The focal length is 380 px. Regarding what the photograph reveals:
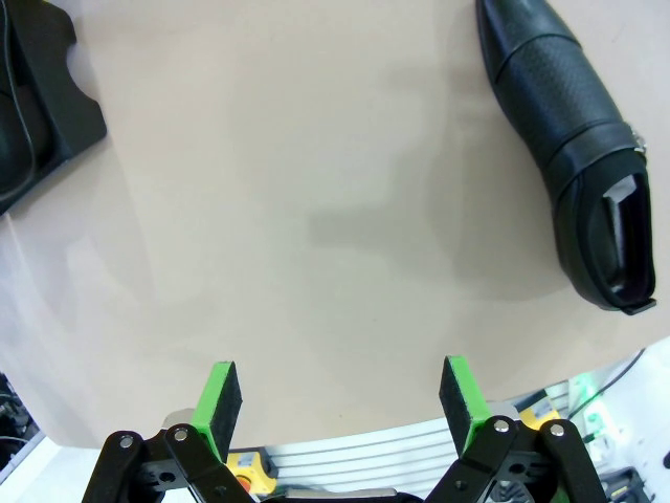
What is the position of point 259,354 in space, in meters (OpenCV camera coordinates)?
(-0.077, 0.097, 0.372)

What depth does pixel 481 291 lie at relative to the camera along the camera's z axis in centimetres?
32.1

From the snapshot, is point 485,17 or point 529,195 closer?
point 485,17

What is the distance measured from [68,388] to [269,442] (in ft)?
1.065

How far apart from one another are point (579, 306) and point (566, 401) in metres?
0.281

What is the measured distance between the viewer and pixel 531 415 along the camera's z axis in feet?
1.537

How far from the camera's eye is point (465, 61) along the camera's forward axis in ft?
0.852

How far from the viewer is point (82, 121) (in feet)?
0.911

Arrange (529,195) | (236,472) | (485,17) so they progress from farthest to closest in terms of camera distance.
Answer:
(236,472), (529,195), (485,17)

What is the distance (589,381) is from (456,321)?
340mm

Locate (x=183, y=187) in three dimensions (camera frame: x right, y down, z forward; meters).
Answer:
(-0.138, -0.065, 0.323)

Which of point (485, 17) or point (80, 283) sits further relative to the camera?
point (80, 283)

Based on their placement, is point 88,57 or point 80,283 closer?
point 88,57

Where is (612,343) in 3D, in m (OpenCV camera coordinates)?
(0.293, 0.089, 0.320)

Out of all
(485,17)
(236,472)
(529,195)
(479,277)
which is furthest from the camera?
(236,472)

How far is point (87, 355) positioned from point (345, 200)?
0.392 m

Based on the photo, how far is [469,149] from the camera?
28.3 cm

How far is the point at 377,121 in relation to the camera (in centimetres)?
28.5

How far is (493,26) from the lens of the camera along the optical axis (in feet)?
0.727

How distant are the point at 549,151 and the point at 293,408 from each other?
34.5 cm

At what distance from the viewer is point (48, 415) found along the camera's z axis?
49.1 centimetres

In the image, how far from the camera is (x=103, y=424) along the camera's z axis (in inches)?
18.21

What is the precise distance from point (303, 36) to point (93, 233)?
0.291 metres
